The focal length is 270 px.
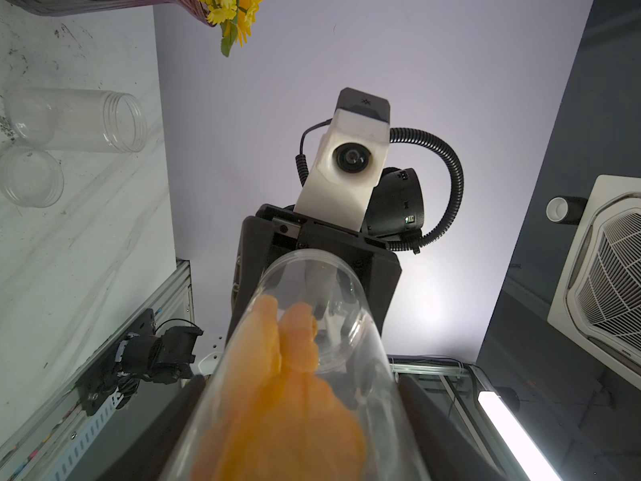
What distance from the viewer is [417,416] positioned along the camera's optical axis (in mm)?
82

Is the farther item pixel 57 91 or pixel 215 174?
pixel 215 174

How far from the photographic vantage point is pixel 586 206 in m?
1.776

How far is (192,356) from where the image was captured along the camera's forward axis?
473 mm

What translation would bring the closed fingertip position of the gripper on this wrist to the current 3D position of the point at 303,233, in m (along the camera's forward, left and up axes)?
(0.091, 0.007, 0.054)

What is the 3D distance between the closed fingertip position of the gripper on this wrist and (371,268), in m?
0.098

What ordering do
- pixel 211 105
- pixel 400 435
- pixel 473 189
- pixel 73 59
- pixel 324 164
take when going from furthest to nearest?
1. pixel 473 189
2. pixel 211 105
3. pixel 73 59
4. pixel 324 164
5. pixel 400 435

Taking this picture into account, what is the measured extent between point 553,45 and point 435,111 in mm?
277

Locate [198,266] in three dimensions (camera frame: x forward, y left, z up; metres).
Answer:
(0.785, 0.366, -0.073)

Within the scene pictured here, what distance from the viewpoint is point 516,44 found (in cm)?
63.9

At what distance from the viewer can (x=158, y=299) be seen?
618 mm

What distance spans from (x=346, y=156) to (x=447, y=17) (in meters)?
0.678

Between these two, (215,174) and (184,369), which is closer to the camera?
(184,369)

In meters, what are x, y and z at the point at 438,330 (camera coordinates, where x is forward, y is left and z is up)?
(0.885, -0.371, -0.266)

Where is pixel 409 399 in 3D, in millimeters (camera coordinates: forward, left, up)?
(88, -28, -47)

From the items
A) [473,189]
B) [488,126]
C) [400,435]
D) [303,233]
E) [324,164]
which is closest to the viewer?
[400,435]

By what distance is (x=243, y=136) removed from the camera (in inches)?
26.52

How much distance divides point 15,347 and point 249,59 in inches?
25.15

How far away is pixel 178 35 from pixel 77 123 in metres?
0.451

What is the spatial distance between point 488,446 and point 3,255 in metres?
1.276

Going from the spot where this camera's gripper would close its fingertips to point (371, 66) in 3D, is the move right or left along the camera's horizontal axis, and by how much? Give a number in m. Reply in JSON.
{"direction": "right", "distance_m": 0.122}

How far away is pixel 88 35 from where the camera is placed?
0.375m

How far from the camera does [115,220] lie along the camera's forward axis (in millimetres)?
459

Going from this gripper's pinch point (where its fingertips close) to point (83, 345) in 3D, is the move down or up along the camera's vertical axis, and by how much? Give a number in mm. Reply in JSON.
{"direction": "down", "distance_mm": 104}

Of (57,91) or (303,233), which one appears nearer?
(303,233)

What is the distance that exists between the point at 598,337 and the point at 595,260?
41.9 centimetres

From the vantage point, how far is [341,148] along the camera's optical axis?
0.154 metres
